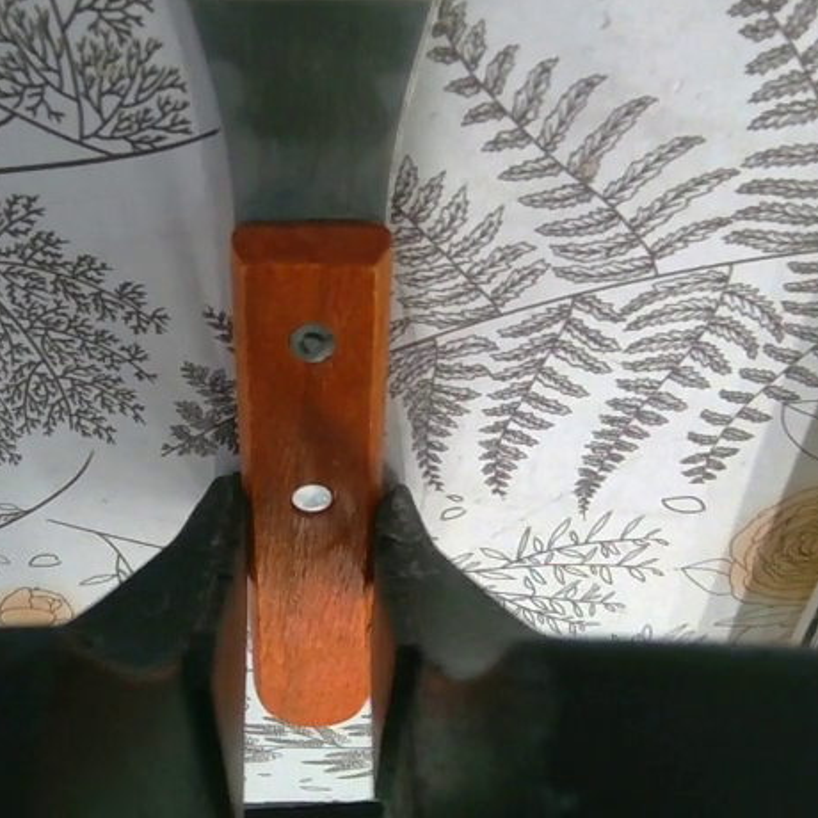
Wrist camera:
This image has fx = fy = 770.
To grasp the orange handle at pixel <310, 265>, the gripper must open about 23 mm.
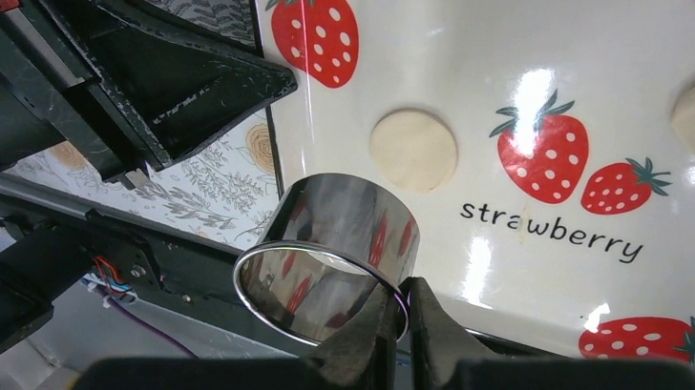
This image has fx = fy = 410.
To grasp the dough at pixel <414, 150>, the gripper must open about 52 mm.
